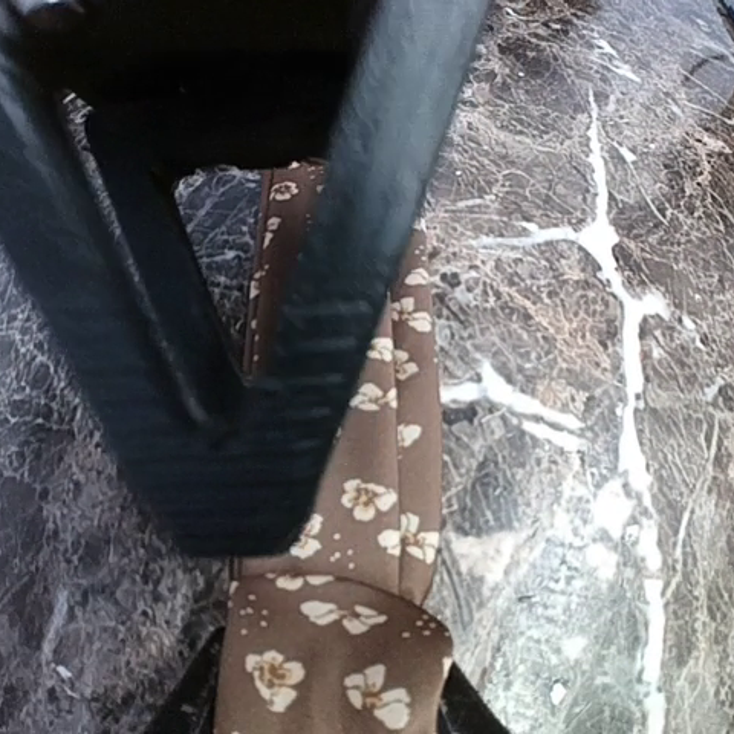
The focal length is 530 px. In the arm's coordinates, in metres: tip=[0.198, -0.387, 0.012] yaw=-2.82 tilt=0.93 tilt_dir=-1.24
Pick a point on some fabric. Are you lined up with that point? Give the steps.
Fabric: pixel (334, 650)
Spot straight below the gripper: (322, 647)
Offset right in the picture ≈ 0.001 m
Offset up in the picture ≈ 0.000 m
Picture right, in the arm's axes = (cos(yaw), sin(yaw)) = (cos(-2.82), sin(-2.82)) = (-0.949, -0.316)
Picture up, in the arm's axes = (-sin(yaw), cos(yaw)) = (0.316, -0.949)
Move = offset right × picture right + offset up × picture up = 0.001 × (-0.949, -0.316) + 0.000 × (0.316, -0.949) = (-0.001, 0.000) m
Target = tip + move = (0.198, -0.387) + (-0.001, 0.000) = (0.197, -0.387) m
Length of the move = √((-0.001)² + 0.000²) = 0.001 m
Lined up (within 0.02 m)? 0.001 < 0.02, so yes
